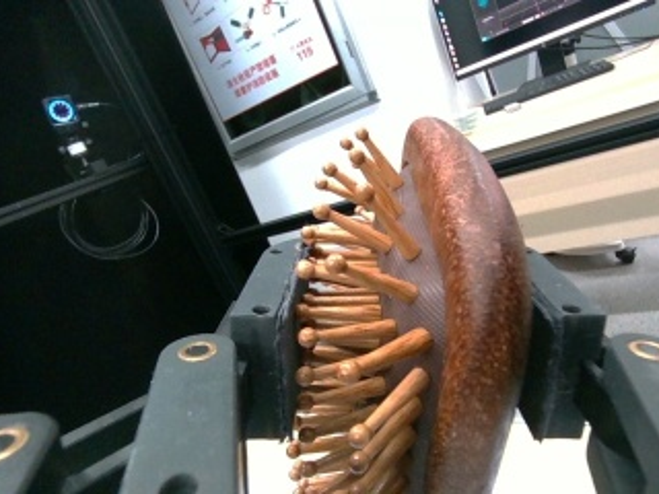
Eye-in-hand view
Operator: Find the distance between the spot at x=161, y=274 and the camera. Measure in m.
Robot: 1.45 metres
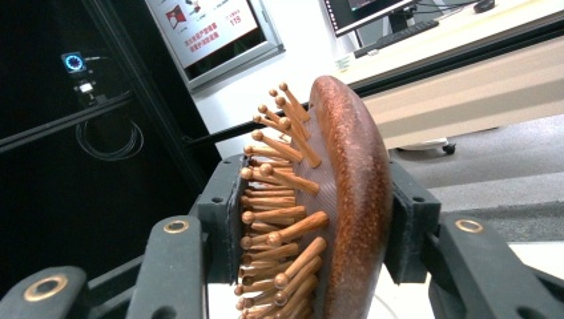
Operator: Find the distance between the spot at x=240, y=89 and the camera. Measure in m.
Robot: 1.46 metres
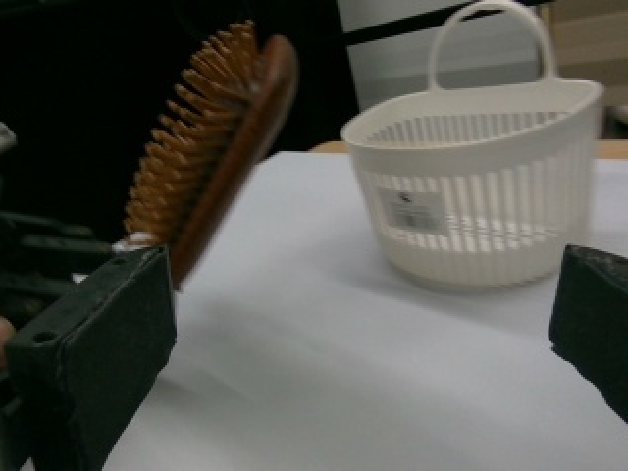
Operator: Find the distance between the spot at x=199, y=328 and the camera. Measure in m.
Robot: 0.32 metres
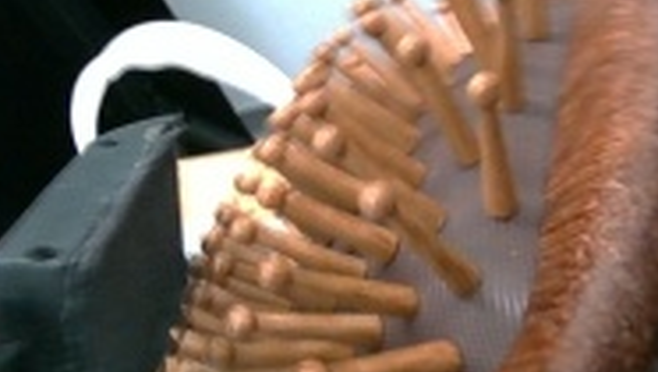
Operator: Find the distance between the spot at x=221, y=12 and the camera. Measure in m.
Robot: 1.64 metres
